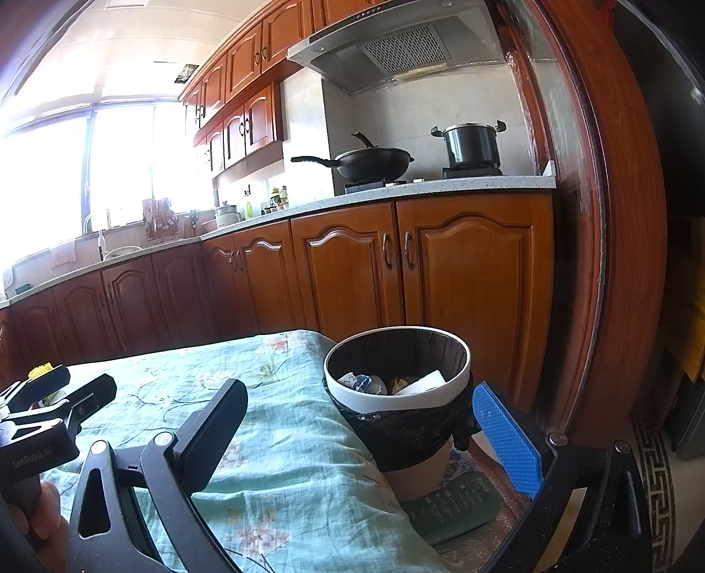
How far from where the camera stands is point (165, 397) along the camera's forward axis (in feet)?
1.14

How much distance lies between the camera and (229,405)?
9.1 cm

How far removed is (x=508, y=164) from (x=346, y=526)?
4.493 feet

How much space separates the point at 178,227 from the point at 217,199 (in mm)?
623

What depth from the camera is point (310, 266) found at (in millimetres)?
1052

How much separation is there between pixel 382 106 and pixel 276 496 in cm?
163.2

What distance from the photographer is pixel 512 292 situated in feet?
2.20

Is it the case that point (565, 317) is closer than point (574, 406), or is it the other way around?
point (574, 406)

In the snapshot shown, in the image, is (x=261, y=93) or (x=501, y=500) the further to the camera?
(x=261, y=93)

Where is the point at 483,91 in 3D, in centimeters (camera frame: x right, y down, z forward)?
(60.8, -102.2, 92.2)

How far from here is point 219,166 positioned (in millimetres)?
1693

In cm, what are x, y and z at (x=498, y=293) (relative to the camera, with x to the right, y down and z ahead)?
(39.5, -2.3, 69.7)

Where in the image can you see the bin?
(397, 387)

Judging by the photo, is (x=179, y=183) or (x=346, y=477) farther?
(x=179, y=183)

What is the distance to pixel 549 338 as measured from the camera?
0.72m

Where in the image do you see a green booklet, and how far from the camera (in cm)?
[457, 503], 33.3 cm

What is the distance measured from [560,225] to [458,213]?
36.5 cm

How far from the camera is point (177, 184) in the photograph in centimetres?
187.5

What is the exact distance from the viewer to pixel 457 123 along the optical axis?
106.0 centimetres
